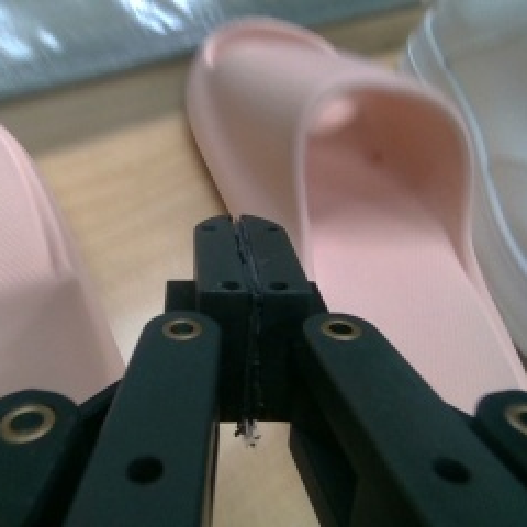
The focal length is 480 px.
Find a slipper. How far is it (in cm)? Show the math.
Location: (334, 146)
Edge pixels: (213, 34), (497, 312)
Size in the image = sqrt((497 - 213)^2 + (312 - 34)^2) = 397 px
Real size ≈ 19.1 cm
Distance from the camera = focal length * real size / size in the image = 480 * 19.1 / 397 = 23.1 cm
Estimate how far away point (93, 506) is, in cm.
4.7
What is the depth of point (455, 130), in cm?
18.8
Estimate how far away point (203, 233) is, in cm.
10.9
